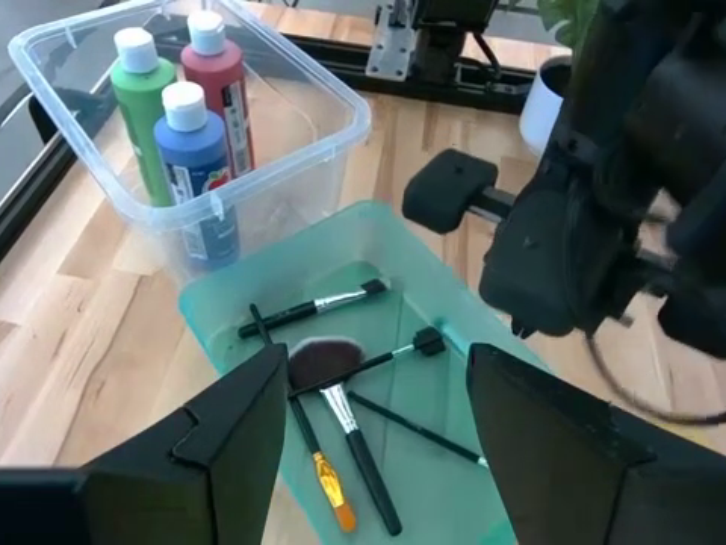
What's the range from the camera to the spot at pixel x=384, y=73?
62.2 centimetres.

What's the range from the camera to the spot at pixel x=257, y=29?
40.7 centimetres.

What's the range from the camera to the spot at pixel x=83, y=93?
43.5 centimetres.

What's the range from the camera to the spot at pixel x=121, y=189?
28.8 centimetres.

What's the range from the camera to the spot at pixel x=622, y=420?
7.2 centimetres.

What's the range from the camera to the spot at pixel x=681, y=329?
24.7 centimetres.

